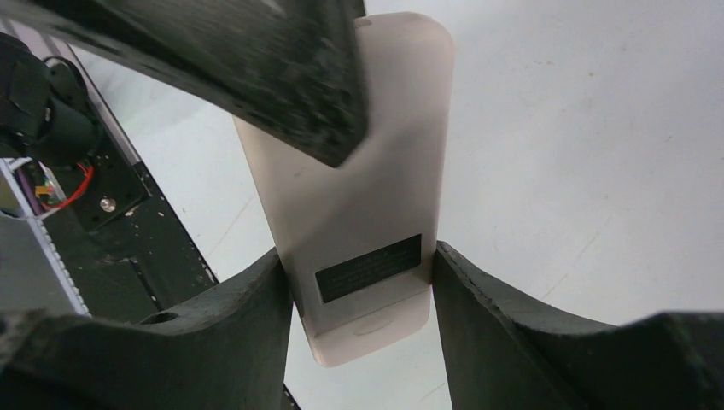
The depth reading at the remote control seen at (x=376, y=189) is 101 mm.
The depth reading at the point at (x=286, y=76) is 65 mm.
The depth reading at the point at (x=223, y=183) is 392 mm.
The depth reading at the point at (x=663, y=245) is 363 mm.
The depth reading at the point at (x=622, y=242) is 365 mm.
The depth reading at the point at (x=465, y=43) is 418 mm.
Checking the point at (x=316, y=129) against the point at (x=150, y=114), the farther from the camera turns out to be the point at (x=150, y=114).
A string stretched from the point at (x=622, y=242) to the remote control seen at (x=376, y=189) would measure 370 mm.
